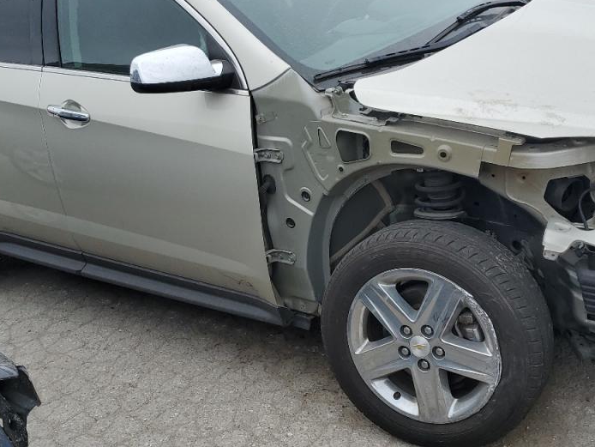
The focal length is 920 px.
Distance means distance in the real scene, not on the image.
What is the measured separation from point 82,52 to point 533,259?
209cm

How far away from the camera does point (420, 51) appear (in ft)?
11.5

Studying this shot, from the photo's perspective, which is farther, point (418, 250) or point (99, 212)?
point (99, 212)

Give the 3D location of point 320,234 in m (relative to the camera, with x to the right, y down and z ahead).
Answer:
(0.09, 0.04, 3.46)

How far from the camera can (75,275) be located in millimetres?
4944

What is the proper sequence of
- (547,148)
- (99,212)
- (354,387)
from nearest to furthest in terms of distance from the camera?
1. (547,148)
2. (354,387)
3. (99,212)

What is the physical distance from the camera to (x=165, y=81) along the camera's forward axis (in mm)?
3298

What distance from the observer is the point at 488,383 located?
3106mm

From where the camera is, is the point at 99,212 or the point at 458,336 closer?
the point at 458,336

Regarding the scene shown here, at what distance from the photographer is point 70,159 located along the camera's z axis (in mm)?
4010

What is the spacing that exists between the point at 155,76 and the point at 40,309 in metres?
2.11

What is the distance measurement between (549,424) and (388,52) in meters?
1.51

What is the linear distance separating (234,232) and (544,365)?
4.18 feet

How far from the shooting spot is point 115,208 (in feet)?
13.0

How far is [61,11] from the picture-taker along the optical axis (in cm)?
404

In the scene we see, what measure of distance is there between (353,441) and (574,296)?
0.98 metres

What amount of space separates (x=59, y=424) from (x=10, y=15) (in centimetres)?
187

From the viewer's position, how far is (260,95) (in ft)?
11.1

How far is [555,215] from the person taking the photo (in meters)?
3.00

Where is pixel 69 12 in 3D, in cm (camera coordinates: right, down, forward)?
(-100, -93, 401)

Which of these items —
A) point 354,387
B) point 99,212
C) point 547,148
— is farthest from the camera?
point 99,212

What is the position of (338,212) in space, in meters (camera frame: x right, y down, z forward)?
(0.15, -0.04, 3.44)
